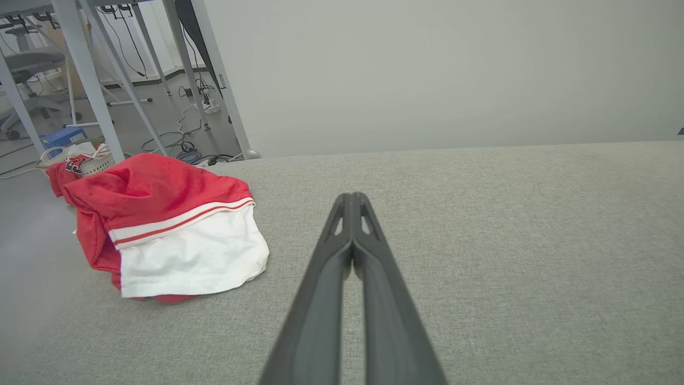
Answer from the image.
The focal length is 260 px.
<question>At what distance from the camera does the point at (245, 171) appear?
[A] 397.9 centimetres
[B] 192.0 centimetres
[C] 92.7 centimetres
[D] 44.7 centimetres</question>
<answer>[D] 44.7 centimetres</answer>
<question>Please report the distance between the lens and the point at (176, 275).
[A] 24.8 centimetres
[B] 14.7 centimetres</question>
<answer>[A] 24.8 centimetres</answer>
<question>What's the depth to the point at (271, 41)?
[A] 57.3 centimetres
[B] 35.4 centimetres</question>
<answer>[A] 57.3 centimetres</answer>
